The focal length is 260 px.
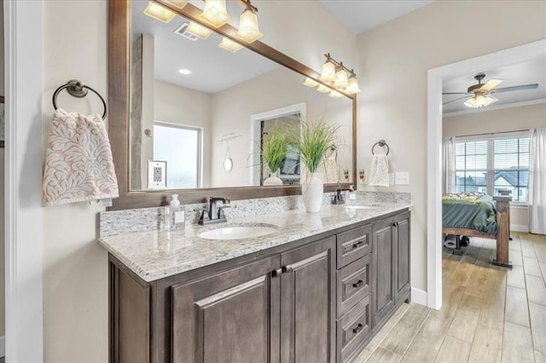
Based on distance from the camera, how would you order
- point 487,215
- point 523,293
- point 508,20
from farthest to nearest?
point 487,215
point 523,293
point 508,20

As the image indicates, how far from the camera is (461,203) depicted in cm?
378

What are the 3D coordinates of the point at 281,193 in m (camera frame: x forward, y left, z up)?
(1.99, -0.06, -0.09)

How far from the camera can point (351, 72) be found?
259 centimetres

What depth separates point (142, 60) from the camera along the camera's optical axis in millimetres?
1278

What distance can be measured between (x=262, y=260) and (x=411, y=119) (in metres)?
2.13

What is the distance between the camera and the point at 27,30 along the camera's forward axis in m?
0.96

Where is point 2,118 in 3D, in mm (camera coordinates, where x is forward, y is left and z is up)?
(1486, 1542, 358)

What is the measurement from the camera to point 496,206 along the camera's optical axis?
3.51 m

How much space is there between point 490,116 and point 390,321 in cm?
582

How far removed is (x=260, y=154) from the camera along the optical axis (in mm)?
1880

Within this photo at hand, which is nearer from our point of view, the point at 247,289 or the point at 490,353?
the point at 247,289

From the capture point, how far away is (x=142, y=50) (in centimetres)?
128

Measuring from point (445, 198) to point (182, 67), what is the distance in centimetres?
421

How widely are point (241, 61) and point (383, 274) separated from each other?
1.83 m

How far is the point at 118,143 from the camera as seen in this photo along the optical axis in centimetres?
116

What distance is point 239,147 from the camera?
1762mm

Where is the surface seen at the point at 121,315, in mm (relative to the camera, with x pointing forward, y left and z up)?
(1030, 599, -532)

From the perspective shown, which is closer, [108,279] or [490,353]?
[108,279]

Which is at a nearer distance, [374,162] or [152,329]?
[152,329]

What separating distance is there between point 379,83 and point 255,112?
1.55m

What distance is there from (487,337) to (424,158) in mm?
1420

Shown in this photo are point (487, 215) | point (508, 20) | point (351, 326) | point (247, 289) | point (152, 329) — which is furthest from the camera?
point (487, 215)
